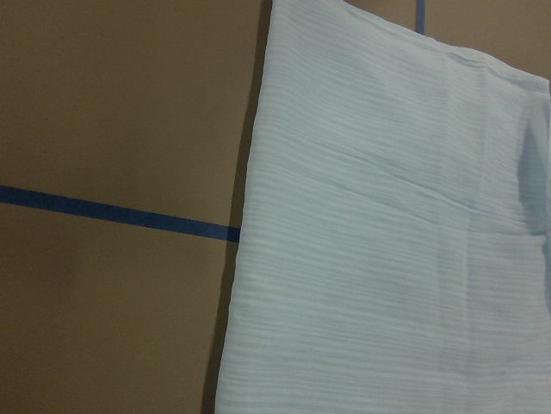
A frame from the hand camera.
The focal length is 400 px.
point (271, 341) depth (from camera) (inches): 10.5
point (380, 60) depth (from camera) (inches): 13.6
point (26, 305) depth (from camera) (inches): 8.9
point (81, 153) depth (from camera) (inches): 9.9
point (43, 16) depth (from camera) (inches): 10.3
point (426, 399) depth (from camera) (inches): 11.6
